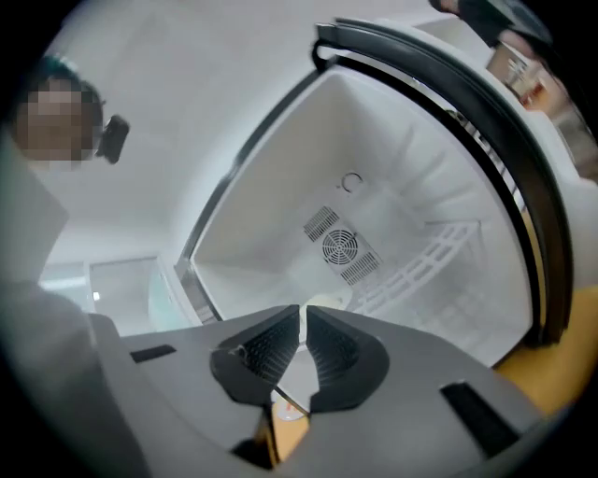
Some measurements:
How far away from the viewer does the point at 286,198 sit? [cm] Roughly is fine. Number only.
26
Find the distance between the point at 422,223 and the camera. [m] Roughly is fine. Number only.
0.24
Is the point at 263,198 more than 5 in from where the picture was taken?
Yep
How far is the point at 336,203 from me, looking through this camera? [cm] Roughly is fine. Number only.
32
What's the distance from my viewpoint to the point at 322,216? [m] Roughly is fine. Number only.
0.33
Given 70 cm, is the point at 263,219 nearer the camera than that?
Yep
